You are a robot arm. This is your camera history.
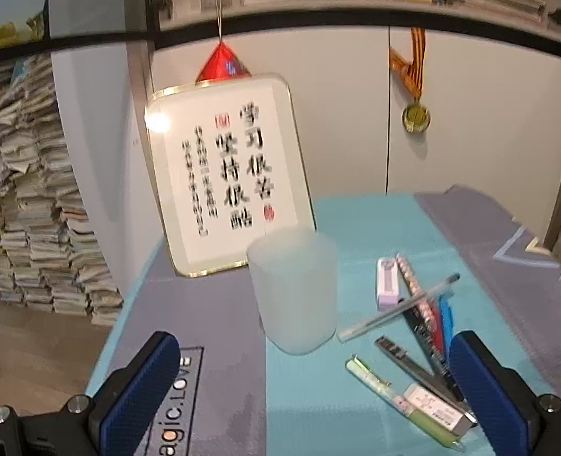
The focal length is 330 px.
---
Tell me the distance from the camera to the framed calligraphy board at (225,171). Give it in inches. around 15.7 inches
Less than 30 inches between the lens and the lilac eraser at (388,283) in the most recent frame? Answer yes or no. yes
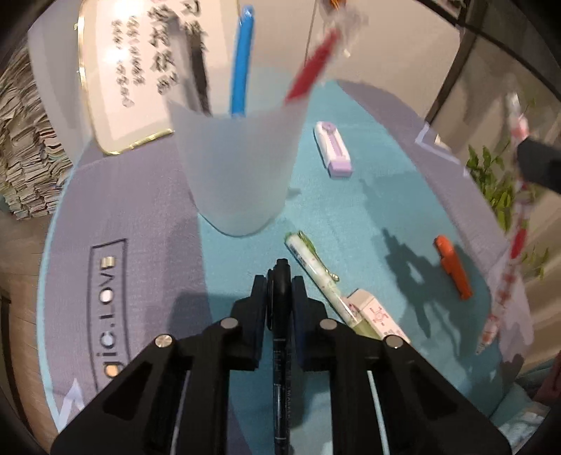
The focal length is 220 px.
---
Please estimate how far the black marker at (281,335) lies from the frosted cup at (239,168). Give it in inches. around 3.4 inches
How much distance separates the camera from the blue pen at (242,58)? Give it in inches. around 3.8 inches
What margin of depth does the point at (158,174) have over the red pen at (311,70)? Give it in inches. around 3.8 inches
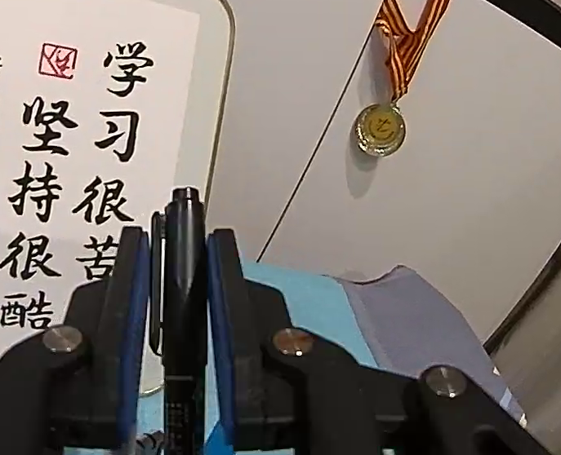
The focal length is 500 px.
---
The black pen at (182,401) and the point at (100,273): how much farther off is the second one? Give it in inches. around 5.4 inches
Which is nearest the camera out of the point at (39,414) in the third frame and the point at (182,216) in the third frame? the point at (39,414) in the third frame
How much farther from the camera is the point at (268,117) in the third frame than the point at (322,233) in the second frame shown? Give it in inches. 15.8 inches
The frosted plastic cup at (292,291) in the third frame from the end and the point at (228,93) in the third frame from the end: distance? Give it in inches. around 11.0 inches
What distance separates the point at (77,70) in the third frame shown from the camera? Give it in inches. around 8.4 inches
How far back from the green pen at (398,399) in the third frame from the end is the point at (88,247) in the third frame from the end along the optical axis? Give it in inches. around 28.0 inches
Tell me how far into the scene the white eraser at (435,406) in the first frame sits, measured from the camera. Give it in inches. around 7.9 inches
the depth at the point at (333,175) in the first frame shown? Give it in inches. around 28.4 inches
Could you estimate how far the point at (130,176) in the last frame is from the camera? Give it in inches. around 9.6 inches
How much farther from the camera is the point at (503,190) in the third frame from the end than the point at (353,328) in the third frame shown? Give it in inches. 10.1 inches
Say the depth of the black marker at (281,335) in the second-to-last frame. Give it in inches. around 4.0 inches
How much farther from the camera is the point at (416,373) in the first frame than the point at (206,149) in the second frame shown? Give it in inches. 6.0 inches
